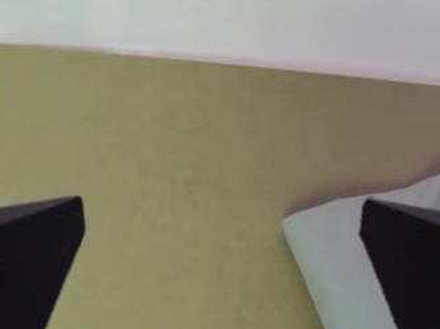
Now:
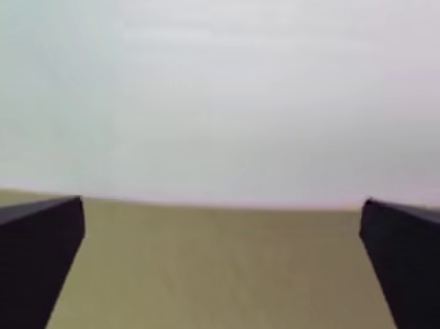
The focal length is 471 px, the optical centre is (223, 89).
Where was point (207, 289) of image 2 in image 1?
[187, 170]
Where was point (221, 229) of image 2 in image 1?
[206, 92]
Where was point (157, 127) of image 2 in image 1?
out of view
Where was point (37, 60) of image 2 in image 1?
out of view
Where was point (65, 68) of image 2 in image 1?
out of view
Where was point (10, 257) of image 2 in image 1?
on the gripper
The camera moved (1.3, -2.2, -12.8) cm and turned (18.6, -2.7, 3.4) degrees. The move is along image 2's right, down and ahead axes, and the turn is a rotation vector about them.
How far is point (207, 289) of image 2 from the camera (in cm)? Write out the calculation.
In image 1: (187, 170)
Lens distortion: too large to triangulate
Depth: about 51.5 cm
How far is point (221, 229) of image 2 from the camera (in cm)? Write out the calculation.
In image 1: (206, 92)
Lens distortion: too large to triangulate
Depth: about 59.4 cm
